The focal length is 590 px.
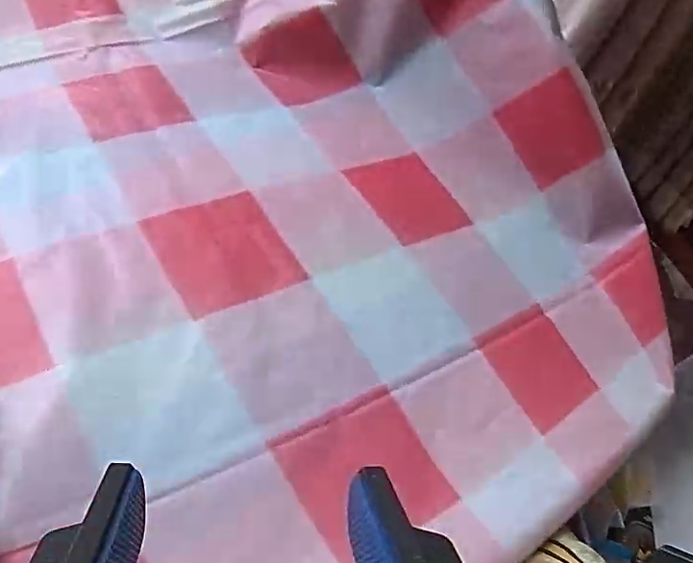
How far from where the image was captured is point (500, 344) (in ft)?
0.900

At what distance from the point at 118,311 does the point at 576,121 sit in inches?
10.85

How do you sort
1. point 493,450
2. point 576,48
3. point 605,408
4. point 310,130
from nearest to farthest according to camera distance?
point 493,450, point 605,408, point 310,130, point 576,48

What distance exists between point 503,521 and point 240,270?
0.148 meters

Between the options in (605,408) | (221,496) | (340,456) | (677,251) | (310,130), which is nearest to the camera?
(221,496)

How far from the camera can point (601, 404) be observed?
0.903 feet

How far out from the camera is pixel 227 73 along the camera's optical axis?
0.331 meters

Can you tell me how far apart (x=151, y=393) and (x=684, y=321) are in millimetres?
1862

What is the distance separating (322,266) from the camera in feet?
0.861

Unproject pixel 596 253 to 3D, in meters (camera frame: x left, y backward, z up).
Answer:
(-0.152, -0.338, 0.019)

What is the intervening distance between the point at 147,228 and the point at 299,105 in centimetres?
13.4

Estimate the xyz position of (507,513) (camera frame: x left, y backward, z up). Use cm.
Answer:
(-6.7, -21.8, -9.0)

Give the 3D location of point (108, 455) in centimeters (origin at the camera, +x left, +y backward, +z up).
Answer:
(7.8, -17.8, -5.7)

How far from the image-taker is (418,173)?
1.083 ft

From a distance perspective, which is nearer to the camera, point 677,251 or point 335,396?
point 335,396

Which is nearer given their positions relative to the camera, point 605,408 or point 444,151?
point 605,408

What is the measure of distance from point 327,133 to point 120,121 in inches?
4.45

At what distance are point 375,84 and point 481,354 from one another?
0.589 feet

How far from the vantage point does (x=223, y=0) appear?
34.4 centimetres

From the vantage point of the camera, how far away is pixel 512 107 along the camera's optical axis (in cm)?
33.9

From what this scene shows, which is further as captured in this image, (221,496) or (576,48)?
(576,48)

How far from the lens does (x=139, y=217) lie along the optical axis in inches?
9.62

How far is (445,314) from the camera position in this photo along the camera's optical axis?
0.891 ft
